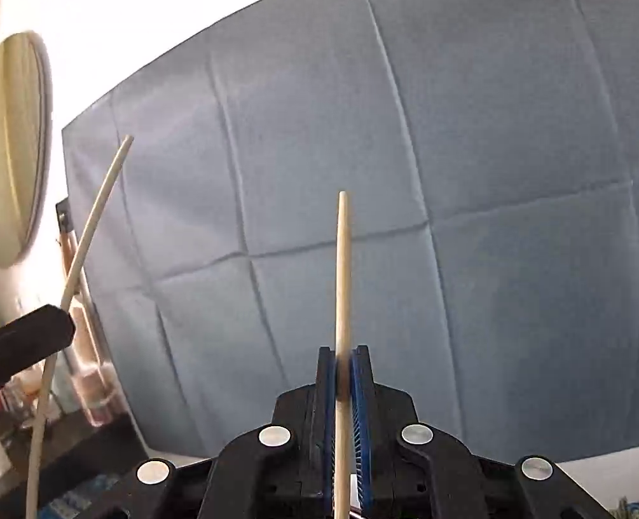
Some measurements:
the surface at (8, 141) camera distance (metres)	0.67
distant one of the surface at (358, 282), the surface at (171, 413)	surface at (171, 413)
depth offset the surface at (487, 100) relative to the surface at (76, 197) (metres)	-0.27
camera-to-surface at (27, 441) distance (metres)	0.54
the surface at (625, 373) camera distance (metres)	0.31
